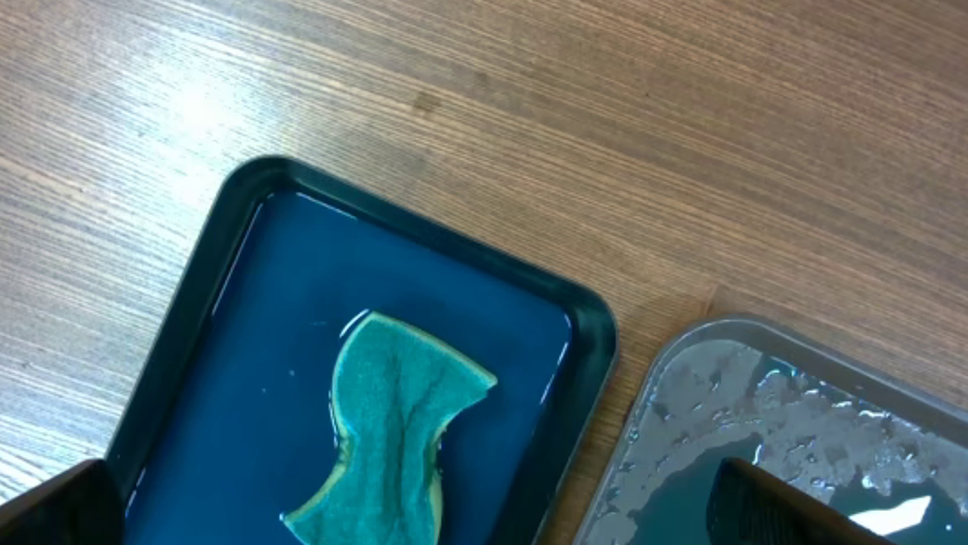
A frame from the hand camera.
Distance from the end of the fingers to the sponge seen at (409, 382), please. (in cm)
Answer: 16.7 cm
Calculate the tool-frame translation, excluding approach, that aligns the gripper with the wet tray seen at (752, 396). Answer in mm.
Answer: 173 mm to the right and 112 mm down
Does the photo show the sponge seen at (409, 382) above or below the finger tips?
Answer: above
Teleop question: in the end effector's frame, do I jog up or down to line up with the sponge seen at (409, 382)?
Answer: down
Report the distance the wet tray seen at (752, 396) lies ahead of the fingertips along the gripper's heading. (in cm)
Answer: 17.4 cm
